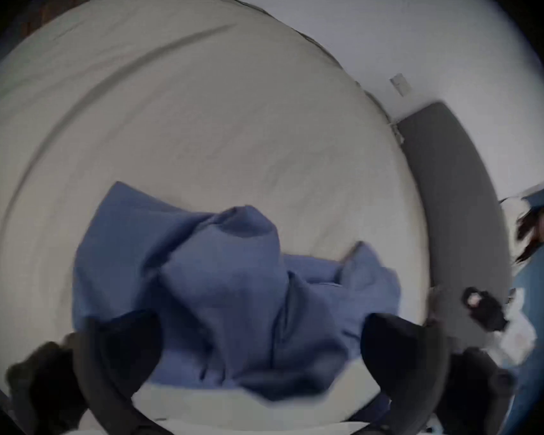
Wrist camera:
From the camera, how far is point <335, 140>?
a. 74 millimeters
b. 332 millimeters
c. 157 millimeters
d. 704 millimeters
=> b
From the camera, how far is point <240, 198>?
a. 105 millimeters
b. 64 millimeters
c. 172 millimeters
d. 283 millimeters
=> c
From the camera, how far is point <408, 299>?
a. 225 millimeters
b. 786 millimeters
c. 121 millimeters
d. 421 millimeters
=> d
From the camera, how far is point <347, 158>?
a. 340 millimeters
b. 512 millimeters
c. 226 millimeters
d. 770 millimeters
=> a
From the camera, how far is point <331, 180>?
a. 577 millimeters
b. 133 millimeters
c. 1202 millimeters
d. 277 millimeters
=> d
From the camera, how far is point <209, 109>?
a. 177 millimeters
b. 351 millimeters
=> a
